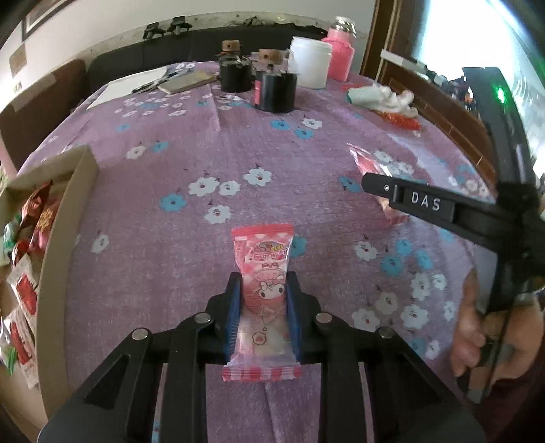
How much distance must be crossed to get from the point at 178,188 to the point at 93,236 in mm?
90

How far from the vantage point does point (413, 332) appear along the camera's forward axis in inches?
4.35

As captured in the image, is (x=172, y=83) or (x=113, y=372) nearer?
(x=113, y=372)

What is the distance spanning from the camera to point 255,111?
10.25 inches

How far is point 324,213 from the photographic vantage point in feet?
0.552

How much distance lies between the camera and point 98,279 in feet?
0.387

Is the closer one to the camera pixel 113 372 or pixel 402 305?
pixel 113 372

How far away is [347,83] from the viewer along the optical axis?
0.405 m

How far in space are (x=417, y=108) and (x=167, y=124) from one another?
118.2 cm

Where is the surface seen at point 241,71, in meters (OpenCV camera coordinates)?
(-0.037, -0.259, 0.289)

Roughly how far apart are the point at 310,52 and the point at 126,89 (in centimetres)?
41.9

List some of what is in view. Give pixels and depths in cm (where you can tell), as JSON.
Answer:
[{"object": "pink bottle", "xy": [339, 56], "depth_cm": 36.1}, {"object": "cardboard box", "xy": [65, 218]}, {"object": "pink snack packet", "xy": [264, 254]}, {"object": "white tub", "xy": [310, 63], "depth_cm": 31.0}]

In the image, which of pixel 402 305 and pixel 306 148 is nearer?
pixel 402 305

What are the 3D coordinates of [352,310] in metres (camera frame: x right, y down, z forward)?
(0.060, 0.058, 0.123)

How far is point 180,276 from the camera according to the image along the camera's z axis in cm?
12.9

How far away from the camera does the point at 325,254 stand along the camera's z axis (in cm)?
14.7

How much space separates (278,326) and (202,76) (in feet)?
1.529

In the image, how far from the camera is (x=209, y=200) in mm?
168
